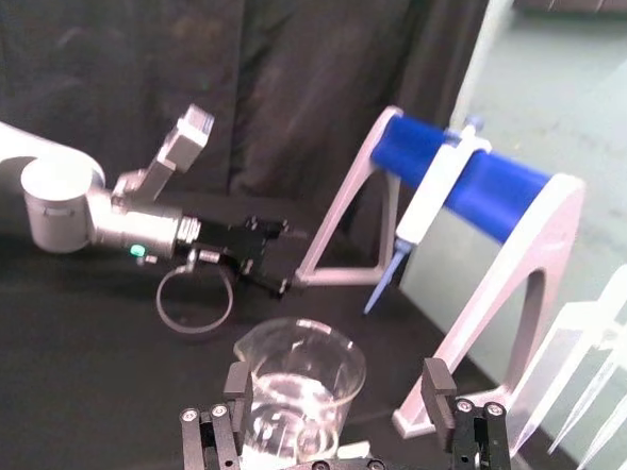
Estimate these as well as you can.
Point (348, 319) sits fifty-nine centimetres from the camera.
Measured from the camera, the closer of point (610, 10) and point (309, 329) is point (309, 329).
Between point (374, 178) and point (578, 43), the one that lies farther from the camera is point (374, 178).
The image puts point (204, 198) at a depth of eighty-seven centimetres.
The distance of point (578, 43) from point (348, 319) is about sixty-three centimetres.
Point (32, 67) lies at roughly sixty-nine centimetres from the camera.
